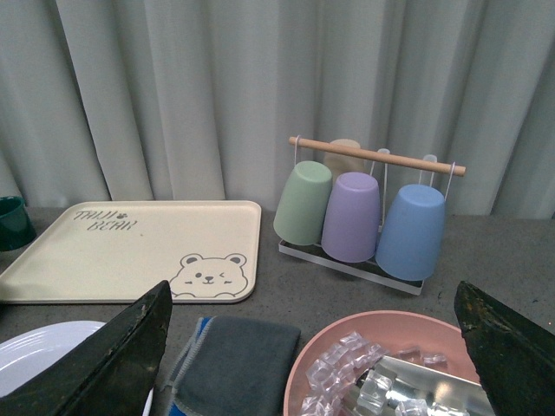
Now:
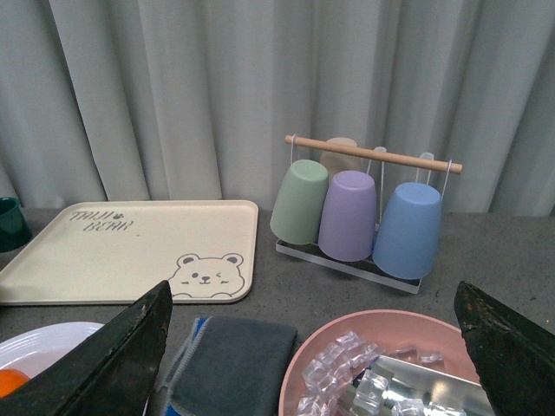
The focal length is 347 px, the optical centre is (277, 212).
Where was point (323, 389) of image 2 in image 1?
[327, 389]
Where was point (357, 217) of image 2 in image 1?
[361, 219]
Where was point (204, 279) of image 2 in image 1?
[207, 279]
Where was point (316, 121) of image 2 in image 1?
[320, 123]
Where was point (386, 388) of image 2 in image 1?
[389, 388]
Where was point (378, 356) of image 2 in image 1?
[381, 357]
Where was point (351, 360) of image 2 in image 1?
[355, 361]
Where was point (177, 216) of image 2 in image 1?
[180, 216]
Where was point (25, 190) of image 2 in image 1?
[29, 189]
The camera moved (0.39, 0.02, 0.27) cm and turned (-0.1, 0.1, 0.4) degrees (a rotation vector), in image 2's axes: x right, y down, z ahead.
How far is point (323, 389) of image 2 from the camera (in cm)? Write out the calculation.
Same point in image 1: (327, 389)
Lens distortion: small
Without the rotation = (327, 389) rotated by (0.1, -0.1, -0.4) degrees = (328, 388)
Disparity in x = 328 − 323 = 5 px, too small to triangulate
Depth ≈ 29.2 cm
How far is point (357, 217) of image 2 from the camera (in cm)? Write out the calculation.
Same point in image 1: (361, 219)
Lens distortion: small
Without the rotation = (361, 219) rotated by (0.1, -0.1, -0.4) degrees = (360, 218)
Disparity in x = 360 − 357 = 3 px, too small to triangulate
Depth ≈ 43.3 cm
